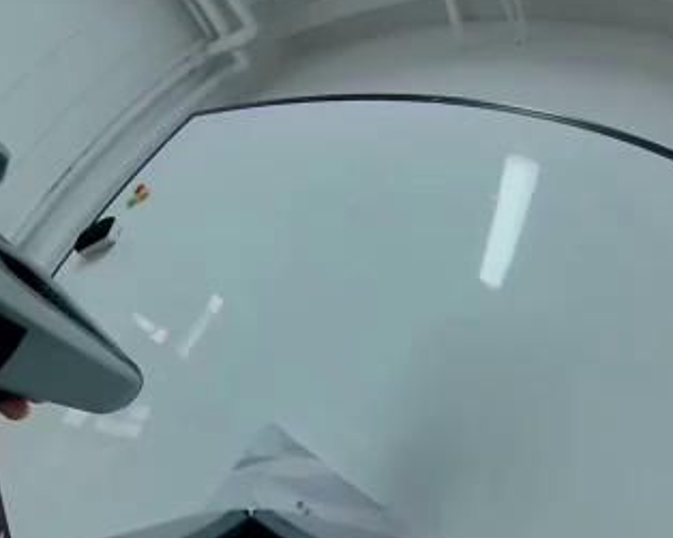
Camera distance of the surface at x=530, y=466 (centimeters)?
roughly 17.3 centimeters
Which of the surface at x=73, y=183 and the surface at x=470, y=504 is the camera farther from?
the surface at x=73, y=183
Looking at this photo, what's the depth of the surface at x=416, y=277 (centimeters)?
roughly 28.2 centimeters
